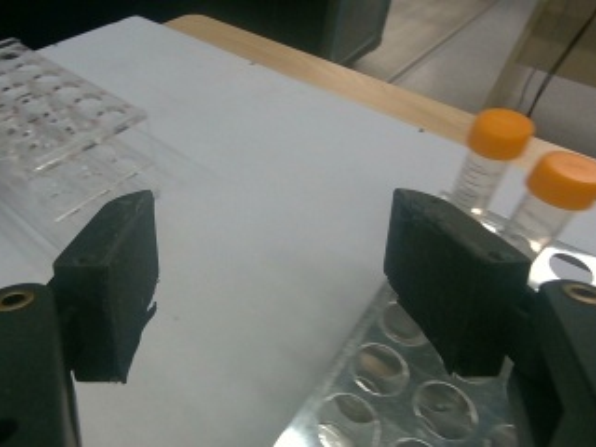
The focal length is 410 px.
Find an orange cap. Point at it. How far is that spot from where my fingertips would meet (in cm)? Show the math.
Where the fingertips would meet: at (275, 246), depth: about 11.2 cm
Orange cap: at (503, 129), depth: about 15.2 cm
Ahead = object depth - fingertip depth = 15.2 - 11.2 = 4.0 cm
Right of the fingertips: about 9.0 cm
Down from the fingertips: about -4.2 cm
Total distance = sqrt(ahead^2 + right^2 + down^2) = sqrt(4.0^2 + 9.0^2 + (-4.2)^2) = 10.7 cm
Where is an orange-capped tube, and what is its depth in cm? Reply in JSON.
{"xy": [568, 177], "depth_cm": 13.2}
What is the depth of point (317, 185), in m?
0.319
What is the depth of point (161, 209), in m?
0.296
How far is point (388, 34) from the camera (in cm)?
226.8
